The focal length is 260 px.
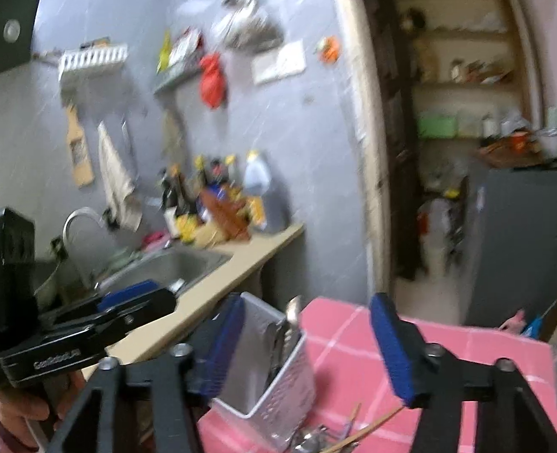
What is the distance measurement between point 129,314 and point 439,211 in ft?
5.277

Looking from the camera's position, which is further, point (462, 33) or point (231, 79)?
point (462, 33)

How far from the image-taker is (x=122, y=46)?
620mm

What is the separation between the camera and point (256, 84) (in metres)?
0.715

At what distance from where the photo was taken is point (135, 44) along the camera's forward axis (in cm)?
74.2

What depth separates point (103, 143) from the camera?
0.722m

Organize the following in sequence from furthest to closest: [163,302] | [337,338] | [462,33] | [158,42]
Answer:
1. [462,33]
2. [158,42]
3. [337,338]
4. [163,302]

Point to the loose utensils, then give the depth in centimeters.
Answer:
(312,452), 21.3 centimeters

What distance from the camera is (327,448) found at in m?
0.211

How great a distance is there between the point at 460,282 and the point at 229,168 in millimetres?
1387

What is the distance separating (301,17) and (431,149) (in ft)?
4.694

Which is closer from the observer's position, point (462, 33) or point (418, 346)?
point (418, 346)

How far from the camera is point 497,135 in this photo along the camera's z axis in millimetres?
1160

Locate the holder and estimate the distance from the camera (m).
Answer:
(278,405), 0.209 m

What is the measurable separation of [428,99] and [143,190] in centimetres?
180.5

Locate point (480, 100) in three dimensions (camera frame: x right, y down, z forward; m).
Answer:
(1.335, -0.877, 1.223)

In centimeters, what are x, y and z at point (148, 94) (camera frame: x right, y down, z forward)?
(-52.8, -51.9, 85.6)

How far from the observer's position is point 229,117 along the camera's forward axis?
2.725 ft

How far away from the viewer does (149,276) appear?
83.7 centimetres
